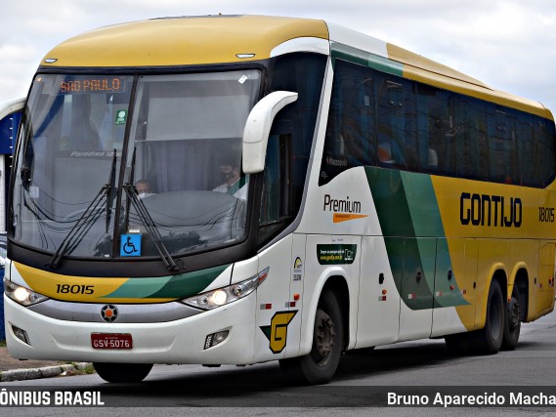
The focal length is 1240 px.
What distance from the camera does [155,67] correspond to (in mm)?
12132

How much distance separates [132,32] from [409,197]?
182 inches

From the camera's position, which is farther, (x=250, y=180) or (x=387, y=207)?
(x=387, y=207)

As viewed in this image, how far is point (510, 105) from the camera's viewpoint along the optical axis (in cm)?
2017

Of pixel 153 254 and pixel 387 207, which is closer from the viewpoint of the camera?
pixel 153 254

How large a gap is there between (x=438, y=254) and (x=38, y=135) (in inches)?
253

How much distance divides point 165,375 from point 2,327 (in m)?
4.22

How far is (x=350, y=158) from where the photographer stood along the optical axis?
13.9 metres

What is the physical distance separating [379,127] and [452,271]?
3.23m

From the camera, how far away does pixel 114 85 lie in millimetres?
12199

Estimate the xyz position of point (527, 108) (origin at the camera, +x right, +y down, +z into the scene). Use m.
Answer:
(4.23, -1.69, 21.08)

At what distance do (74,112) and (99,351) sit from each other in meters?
2.41

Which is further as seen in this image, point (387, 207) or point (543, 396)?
point (387, 207)

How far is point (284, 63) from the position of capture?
40.7 ft

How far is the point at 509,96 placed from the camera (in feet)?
66.8

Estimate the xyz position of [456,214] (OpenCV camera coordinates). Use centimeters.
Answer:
(250, 8, 1735)

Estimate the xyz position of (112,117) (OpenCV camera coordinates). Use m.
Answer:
(-1.61, -0.88, 12.07)

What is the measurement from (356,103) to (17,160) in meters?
3.99

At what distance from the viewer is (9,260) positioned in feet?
40.1

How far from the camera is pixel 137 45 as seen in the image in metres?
12.4

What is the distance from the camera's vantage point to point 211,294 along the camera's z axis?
11371 millimetres
